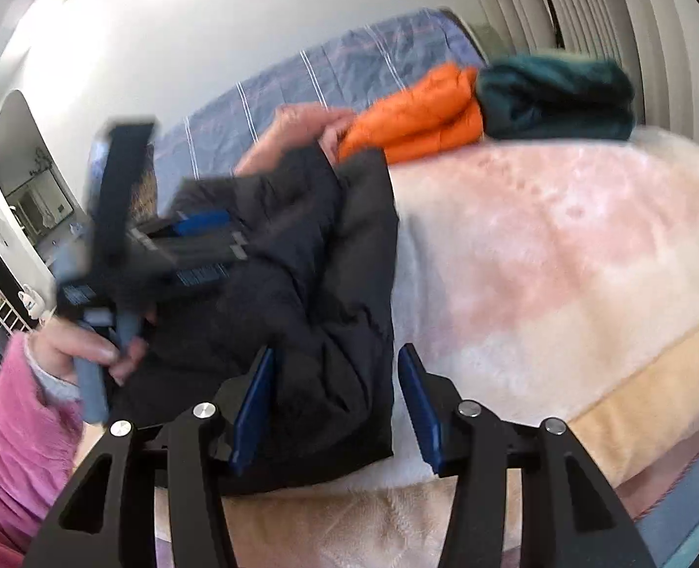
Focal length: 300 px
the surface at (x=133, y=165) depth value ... 11.7 centimeters
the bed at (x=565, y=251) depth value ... 16.6 centimeters
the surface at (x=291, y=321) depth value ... 14.0 centimeters
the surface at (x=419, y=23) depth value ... 86.4 centimeters
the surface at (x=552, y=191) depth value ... 20.2 centimeters
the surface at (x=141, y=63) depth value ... 97.8 centimeters
